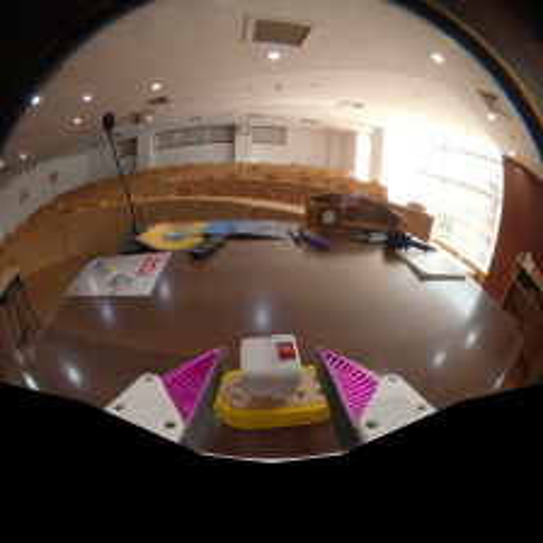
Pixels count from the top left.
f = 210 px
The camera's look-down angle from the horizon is 28°.
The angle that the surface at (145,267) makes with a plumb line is 89°.
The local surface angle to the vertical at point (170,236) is 85°.
